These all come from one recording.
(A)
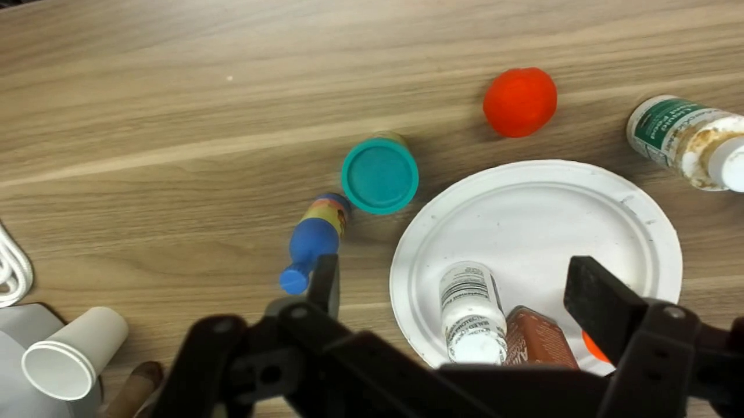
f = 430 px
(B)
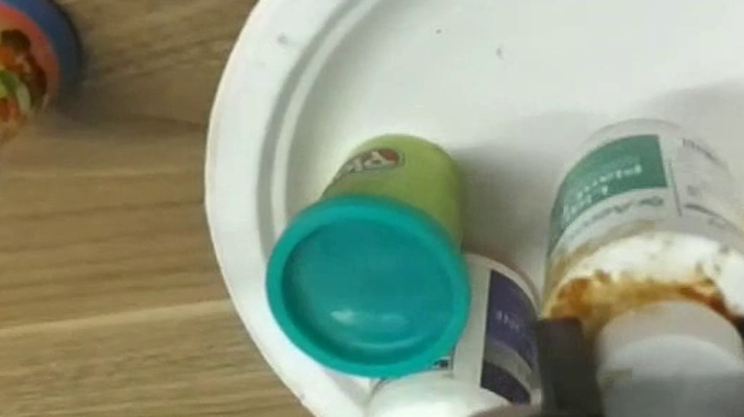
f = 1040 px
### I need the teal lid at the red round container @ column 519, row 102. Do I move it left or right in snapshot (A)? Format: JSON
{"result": "right"}

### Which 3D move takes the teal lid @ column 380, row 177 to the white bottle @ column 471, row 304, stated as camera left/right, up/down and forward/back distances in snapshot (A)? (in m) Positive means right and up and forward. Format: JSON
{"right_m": 0.064, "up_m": -0.088, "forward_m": 0.019}

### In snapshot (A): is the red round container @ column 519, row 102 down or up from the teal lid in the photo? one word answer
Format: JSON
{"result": "up"}

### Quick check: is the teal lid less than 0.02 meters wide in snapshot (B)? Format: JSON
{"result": false}

